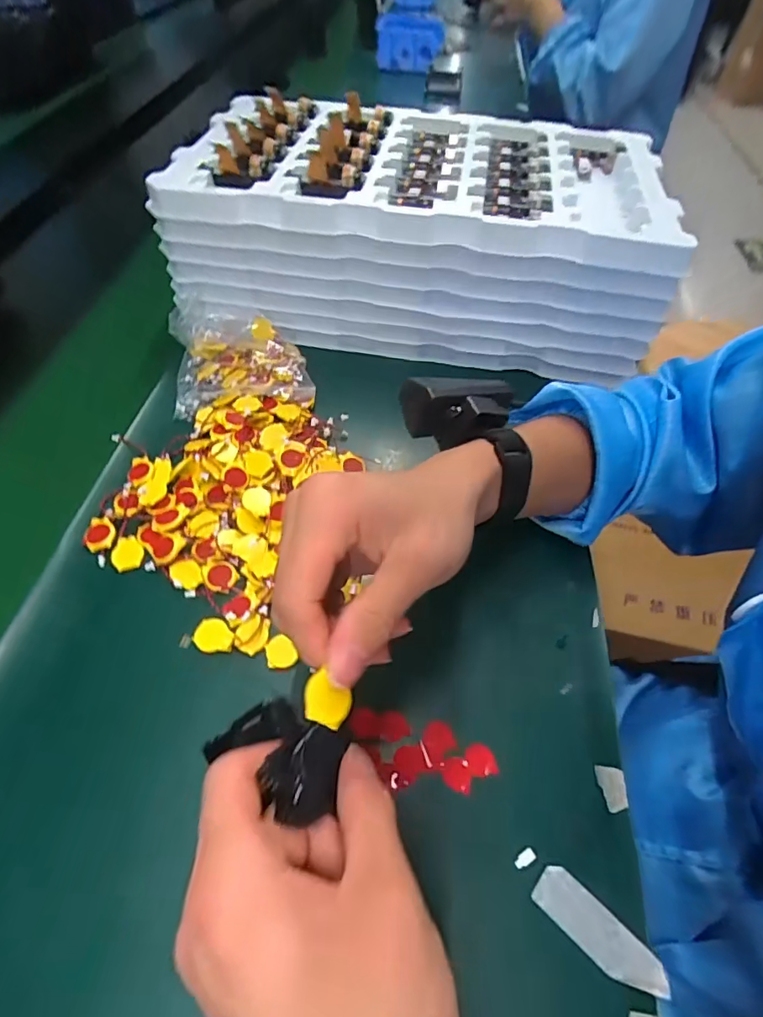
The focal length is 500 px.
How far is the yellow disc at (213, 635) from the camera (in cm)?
30.1
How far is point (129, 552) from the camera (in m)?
0.329
